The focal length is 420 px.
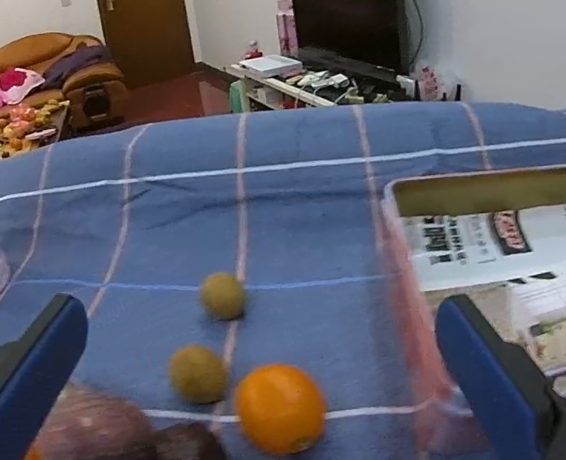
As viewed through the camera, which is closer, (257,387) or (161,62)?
(257,387)

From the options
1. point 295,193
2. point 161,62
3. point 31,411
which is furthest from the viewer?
point 161,62

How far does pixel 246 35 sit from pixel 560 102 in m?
2.425

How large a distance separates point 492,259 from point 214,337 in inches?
6.82

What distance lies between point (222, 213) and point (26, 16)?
411.8 cm

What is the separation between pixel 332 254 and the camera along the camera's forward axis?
0.880 ft

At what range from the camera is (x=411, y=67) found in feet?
5.022

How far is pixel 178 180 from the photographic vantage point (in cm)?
30.1

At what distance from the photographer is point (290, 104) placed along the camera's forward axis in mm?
1835

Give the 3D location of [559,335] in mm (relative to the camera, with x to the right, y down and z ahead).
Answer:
(147, 61, 185)

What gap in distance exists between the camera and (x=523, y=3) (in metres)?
1.001

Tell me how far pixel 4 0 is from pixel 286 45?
9.599ft

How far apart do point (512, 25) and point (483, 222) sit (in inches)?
47.01

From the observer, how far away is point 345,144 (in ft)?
0.967

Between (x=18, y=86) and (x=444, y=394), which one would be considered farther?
(x=18, y=86)

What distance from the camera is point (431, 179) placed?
0.244 m

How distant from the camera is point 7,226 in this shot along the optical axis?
0.317 meters

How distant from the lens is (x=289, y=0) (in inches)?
80.91

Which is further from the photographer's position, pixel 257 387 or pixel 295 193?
pixel 295 193

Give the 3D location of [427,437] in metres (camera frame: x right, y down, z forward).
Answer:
(0.060, 0.087, 0.152)

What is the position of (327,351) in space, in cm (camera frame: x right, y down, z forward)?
(2.3, 6.2, 20.9)

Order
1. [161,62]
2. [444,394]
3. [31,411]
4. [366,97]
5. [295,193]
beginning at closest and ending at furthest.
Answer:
[31,411], [444,394], [295,193], [366,97], [161,62]

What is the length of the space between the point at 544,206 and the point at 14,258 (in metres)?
0.410
